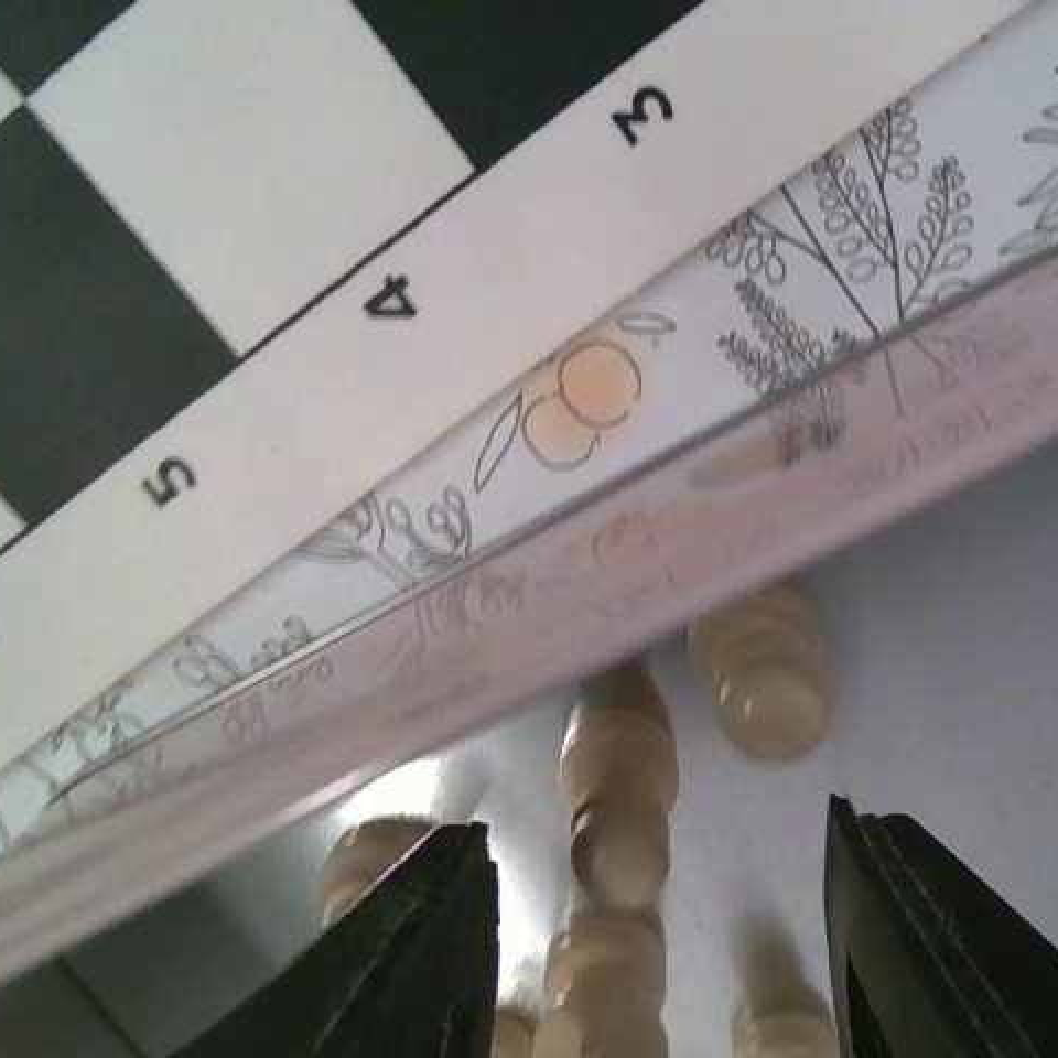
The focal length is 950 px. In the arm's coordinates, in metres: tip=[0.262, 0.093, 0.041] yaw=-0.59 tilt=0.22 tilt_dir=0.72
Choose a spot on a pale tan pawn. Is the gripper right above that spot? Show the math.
Pale tan pawn: at (616, 750)
Spot straight below the gripper: (678, 828)
Error right in the image: about -0.007 m
Error up in the image: about 0.005 m
Image right, in the arm's axes = (cos(yaw), sin(yaw)) = (cos(-0.59), sin(-0.59)) = (0.831, -0.556)
Image up, in the arm's axes = (-sin(yaw), cos(yaw)) = (0.556, 0.831)
Move = error right * image right + error up * image up = -0.007 * (0.831, -0.556) + 0.005 * (0.556, 0.831) = (-0.003, 0.008) m
New position = tip + move = (0.262, 0.093) + (-0.003, 0.008) = (0.259, 0.101) m
Distance to move = sqrt((-0.003)^2 + 0.008^2) = 0.009 m
Lined up (within 0.02 m)? 0.009 < 0.02, so yes
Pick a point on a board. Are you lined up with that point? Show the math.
Board: at (155, 243)
Spot straight below the gripper: (678, 828)
Error right in the image: about -0.061 m
Error up in the image: about 0.065 m
Image right, in the arm's axes = (cos(yaw), sin(yaw)) = (cos(-0.59), sin(-0.59)) = (0.831, -0.556)
Image up, in the arm's axes = (-sin(yaw), cos(yaw)) = (0.556, 0.831)
Move = error right * image right + error up * image up = -0.061 * (0.831, -0.556) + 0.065 * (0.556, 0.831) = (-0.015, 0.088) m
New position = tip + move = (0.262, 0.093) + (-0.015, 0.088) = (0.247, 0.181) m
Distance to move = sqrt((-0.015)^2 + 0.088^2) = 0.089 m
Lined up (within 0.02 m)? 0.089 >= 0.02, so no
